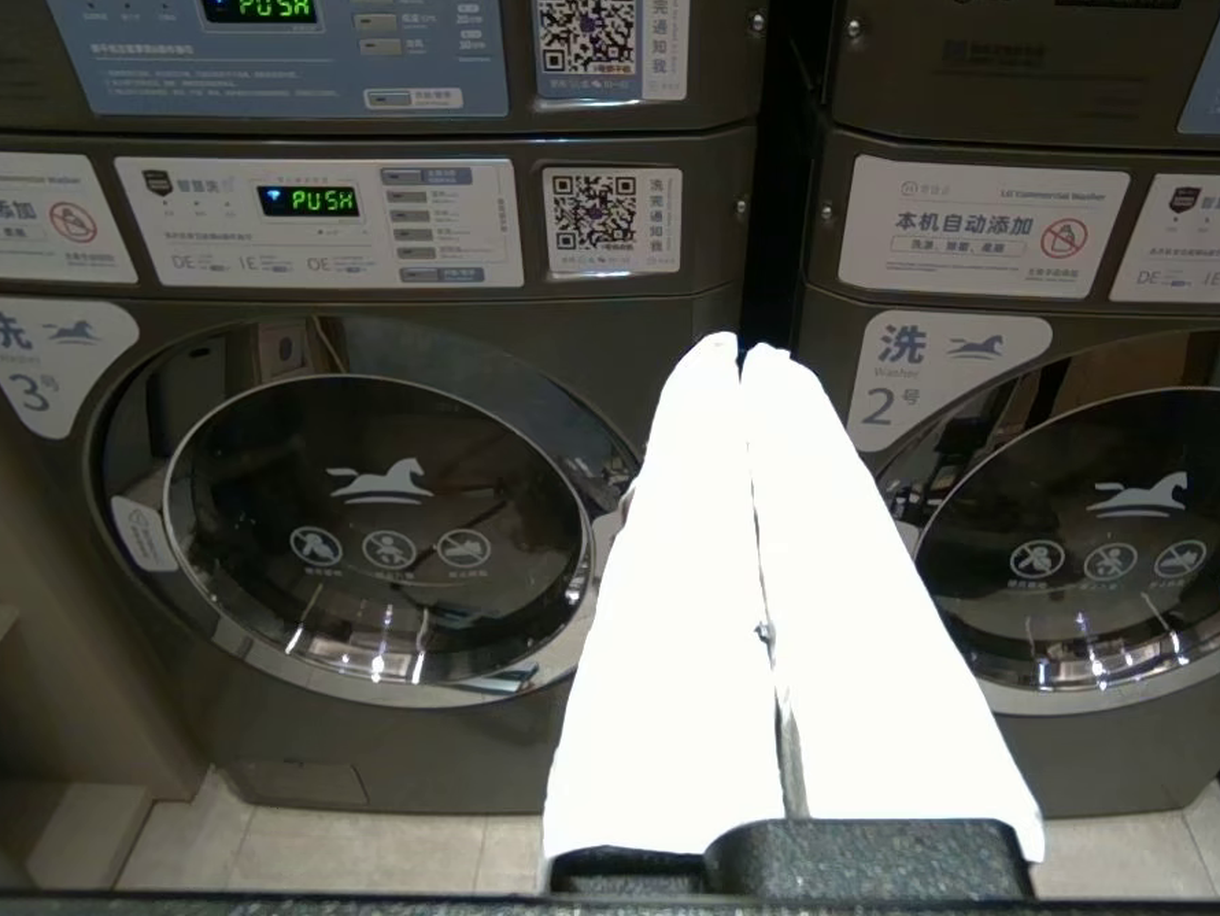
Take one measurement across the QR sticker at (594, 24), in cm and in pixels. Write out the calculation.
True span ~ 6.1 cm
Opposite edges: (539, 24), (636, 24)
Apparent span = 636 - 539 = 97 px
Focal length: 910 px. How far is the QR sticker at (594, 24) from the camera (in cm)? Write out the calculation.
Distance from the camera = focal length * true span / apparent span = 910 * 6.1 / 97 = 57.2 cm
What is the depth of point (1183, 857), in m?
1.24
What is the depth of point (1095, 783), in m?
1.20
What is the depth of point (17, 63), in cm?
58.8
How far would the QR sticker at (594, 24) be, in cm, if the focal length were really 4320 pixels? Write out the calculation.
Distance from the camera = focal length * true span / apparent span = 4320 * 6.1 / 97 = 271.7 cm
